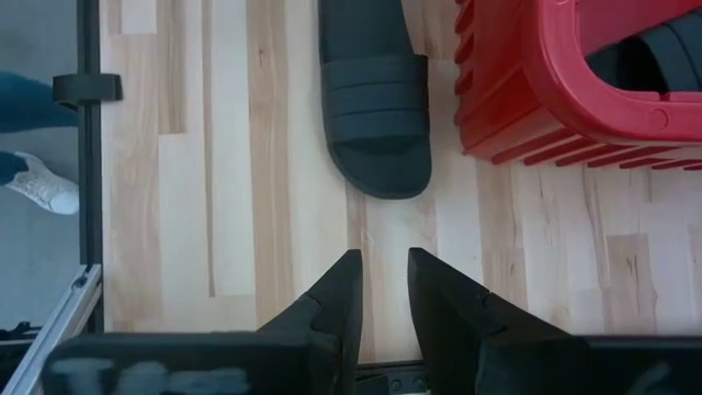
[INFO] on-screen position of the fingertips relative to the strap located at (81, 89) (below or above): below
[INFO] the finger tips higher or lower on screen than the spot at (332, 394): higher
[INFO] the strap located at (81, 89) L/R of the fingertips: left
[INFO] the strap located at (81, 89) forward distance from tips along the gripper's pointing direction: 251 mm
